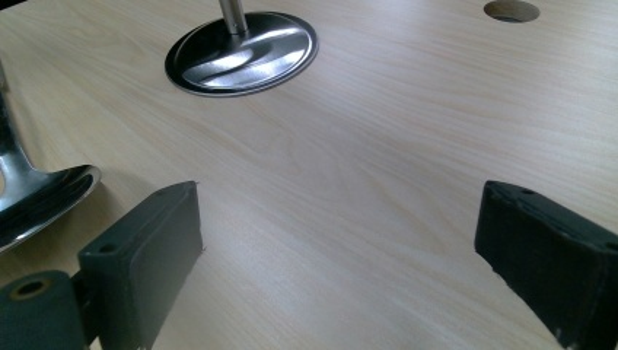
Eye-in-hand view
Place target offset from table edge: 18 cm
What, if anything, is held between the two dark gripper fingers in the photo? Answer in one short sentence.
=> Nothing is held between the gripper fingers.
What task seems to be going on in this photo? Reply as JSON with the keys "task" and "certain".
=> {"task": "possibly handling shiny metal objects on a table", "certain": false}
Need to know if pixel (359,282) is further from the camera than the spot seen at (37,197). Yes or no?
=> no
How far into the scene is pixel (77,140), counting from the camera in cm?
=> approximately 24.4 cm
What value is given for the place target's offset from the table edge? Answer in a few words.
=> 18 cm
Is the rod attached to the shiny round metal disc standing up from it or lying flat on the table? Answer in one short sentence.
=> The rod is standing up from the disc.
